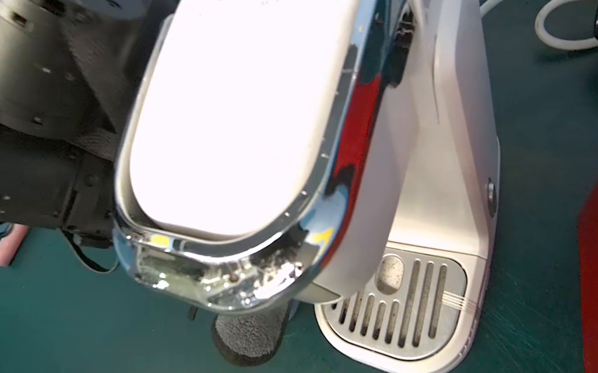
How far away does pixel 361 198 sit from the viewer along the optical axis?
0.476ft

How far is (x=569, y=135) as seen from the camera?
31.1 cm

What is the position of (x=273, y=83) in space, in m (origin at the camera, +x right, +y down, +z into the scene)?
(-0.009, -0.030, 0.125)

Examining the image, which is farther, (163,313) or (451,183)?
(163,313)

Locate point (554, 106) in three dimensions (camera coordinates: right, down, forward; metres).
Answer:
(0.202, -0.058, 0.327)

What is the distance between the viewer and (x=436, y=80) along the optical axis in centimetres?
16.9

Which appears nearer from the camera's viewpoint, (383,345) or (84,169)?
(84,169)

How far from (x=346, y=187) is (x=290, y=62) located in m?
0.041

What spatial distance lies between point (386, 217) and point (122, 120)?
0.406ft

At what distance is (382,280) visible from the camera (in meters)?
0.298

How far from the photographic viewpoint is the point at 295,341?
1.071ft

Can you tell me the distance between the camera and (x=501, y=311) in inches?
10.78

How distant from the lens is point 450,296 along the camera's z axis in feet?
0.887

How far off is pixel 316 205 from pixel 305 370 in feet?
0.794

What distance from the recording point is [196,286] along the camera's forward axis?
0.116m

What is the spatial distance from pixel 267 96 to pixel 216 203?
3.5 centimetres

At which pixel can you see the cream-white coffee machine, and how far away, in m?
(252, 82), 0.128 m

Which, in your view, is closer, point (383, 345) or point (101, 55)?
point (101, 55)
